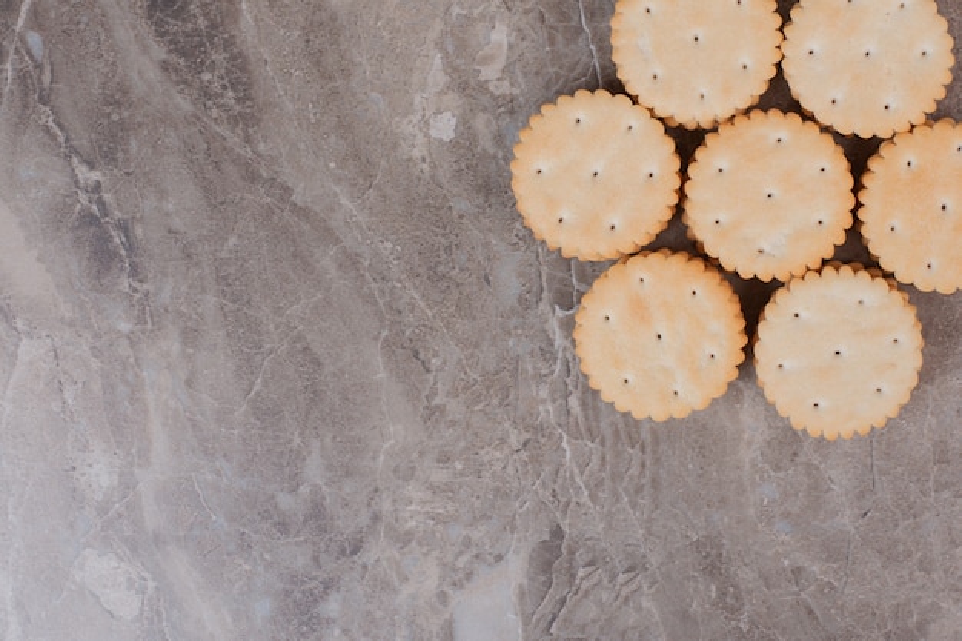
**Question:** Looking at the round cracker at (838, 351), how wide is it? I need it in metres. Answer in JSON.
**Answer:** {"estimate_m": 0.047}

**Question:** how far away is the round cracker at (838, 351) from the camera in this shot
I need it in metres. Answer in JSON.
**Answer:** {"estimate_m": 0.362}

